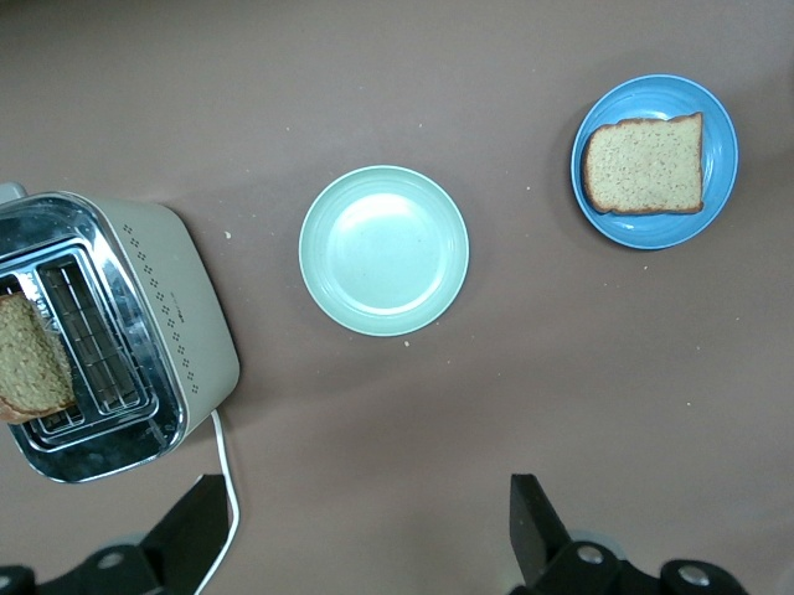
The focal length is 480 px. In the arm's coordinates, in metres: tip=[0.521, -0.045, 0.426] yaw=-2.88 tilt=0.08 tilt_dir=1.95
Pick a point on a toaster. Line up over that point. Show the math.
Toaster: at (112, 272)
Where the gripper would land: (389, 295)
Offset right in the picture ~ -0.230 m
Offset up in the picture ~ 0.051 m
Picture right, in the arm's axes = (cos(yaw), sin(yaw)) = (cos(-2.88), sin(-2.88)) = (-0.966, -0.259)
Picture up, in the arm's axes = (-sin(yaw), cos(yaw)) = (0.259, -0.966)
Move = offset right * picture right + offset up * picture up = -0.230 * (-0.966, -0.259) + 0.051 * (0.259, -0.966) = (0.235, 0.010) m
Target = tip + move = (0.521, -0.045) + (0.235, 0.010) = (0.756, -0.035) m
Distance to move = sqrt(0.235**2 + 0.010**2) = 0.235 m
Lined up before the move (within 0.02 m)? 0.235 >= 0.02, so no
